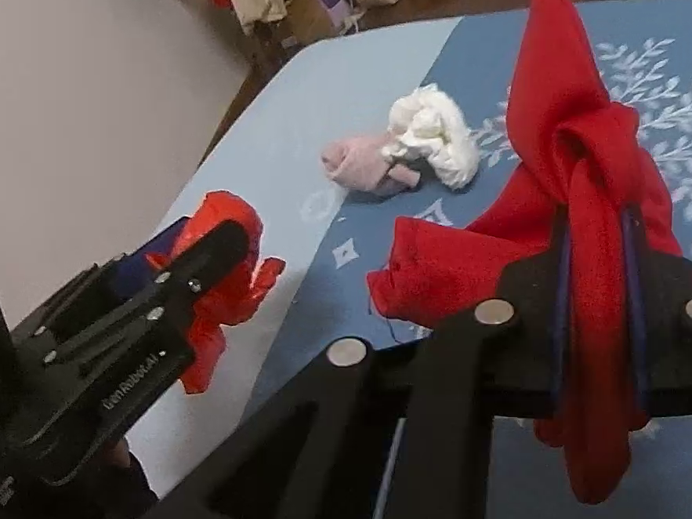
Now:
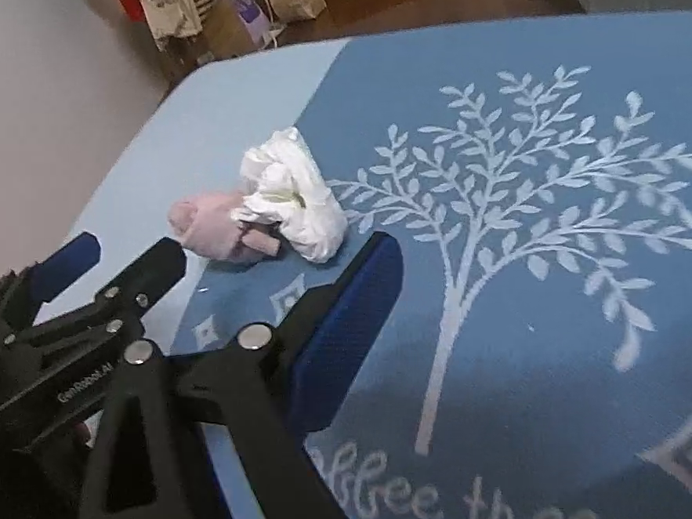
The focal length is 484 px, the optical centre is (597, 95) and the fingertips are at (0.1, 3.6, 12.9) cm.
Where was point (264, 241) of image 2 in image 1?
[407, 173]
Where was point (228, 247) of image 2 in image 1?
[375, 179]
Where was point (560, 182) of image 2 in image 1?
[652, 125]
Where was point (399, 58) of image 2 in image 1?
[510, 31]
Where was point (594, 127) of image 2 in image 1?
[678, 85]
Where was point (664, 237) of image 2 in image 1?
out of view
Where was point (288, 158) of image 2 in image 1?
[438, 103]
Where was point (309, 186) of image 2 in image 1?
[455, 124]
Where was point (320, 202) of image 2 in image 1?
[464, 137]
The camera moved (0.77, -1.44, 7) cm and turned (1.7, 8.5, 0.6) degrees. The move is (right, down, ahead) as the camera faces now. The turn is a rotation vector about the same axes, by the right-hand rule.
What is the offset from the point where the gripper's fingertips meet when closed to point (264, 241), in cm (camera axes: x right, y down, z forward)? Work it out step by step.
Match in image 1: (407, 173)
Lens distortion: too large to triangulate
Estimated depth ~ 19.2 cm
Right of the camera ~ -16.7 cm
Down from the camera ~ 7.3 cm
Offset = (right, down, depth) - fingertips = (-16.7, 7.3, 19.2) - (0.1, 3.6, 12.9) = (-16.8, 3.7, 6.3) cm
Is that point where the fingertips would close? no
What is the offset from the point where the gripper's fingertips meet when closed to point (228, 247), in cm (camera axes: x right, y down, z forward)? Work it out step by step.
Match in image 1: (375, 179)
Lens distortion: too large to triangulate
Estimated depth ~ 18.0 cm
Right of the camera ~ -18.4 cm
Down from the camera ~ 7.6 cm
Offset = (right, down, depth) - fingertips = (-18.4, 7.6, 18.0) - (0.1, 3.6, 12.9) = (-18.5, 4.0, 5.1) cm
Is that point where the fingertips would close? no
